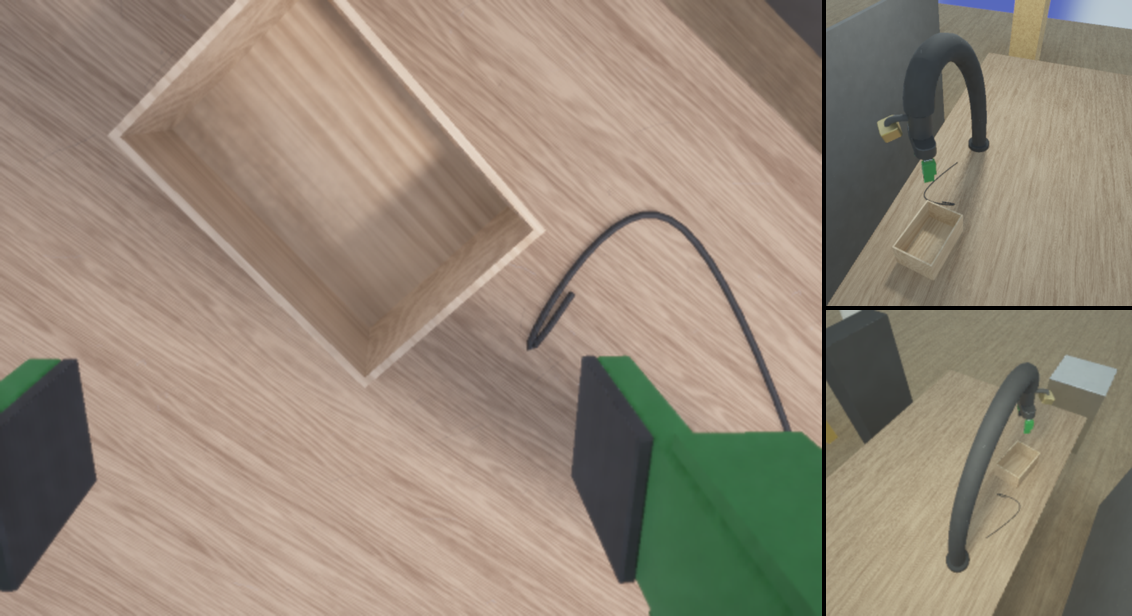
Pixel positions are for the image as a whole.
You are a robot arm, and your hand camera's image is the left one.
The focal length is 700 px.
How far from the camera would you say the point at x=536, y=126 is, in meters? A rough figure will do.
The camera is 0.42 meters from the point at x=536, y=126.

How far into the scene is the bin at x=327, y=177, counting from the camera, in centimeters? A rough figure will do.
That's 42 centimeters.

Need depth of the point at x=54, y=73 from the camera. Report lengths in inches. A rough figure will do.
Depth: 16 inches.

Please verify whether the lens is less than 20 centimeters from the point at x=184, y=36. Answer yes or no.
No.

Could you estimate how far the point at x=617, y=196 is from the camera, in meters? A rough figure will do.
The camera is 0.43 meters from the point at x=617, y=196.

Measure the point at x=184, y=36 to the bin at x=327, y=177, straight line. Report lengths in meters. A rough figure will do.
The distance is about 0.11 meters.

